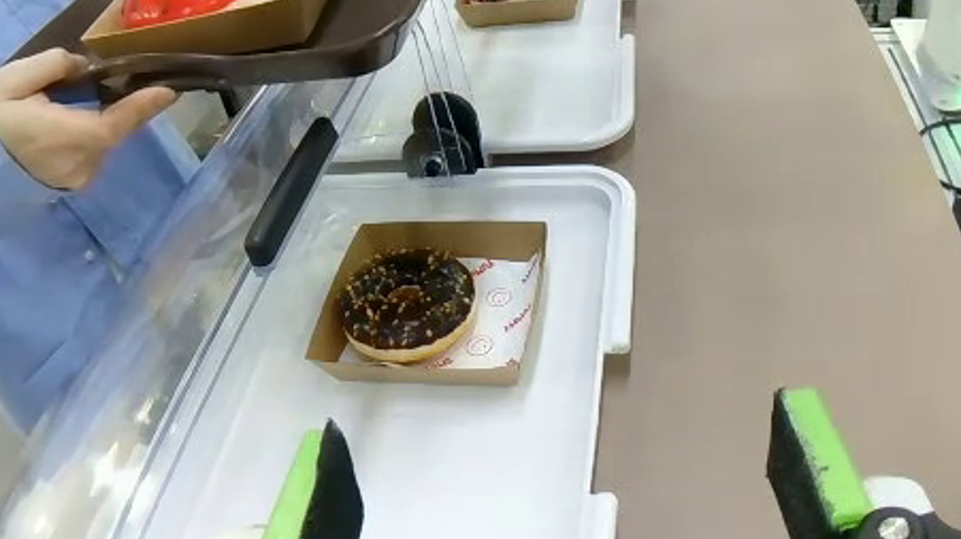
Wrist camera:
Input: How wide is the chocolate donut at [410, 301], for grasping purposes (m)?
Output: About 0.092 m
